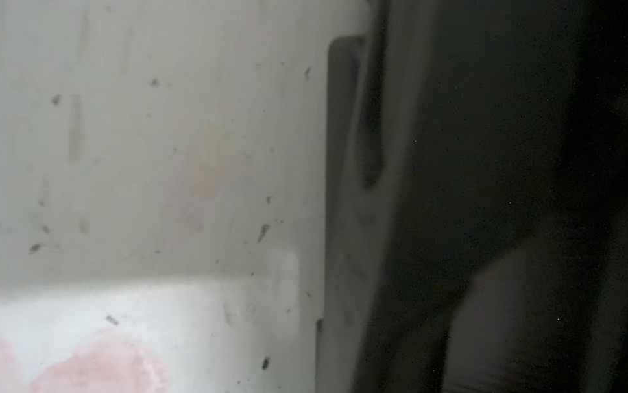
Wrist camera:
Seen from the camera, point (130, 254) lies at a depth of 101 mm.
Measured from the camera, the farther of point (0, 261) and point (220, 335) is point (220, 335).
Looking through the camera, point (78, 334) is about 101 mm away.
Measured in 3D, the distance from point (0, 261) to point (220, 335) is 51 mm.
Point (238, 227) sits 109 mm from the camera.
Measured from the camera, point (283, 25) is 100 mm away.
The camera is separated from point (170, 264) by 105 mm.
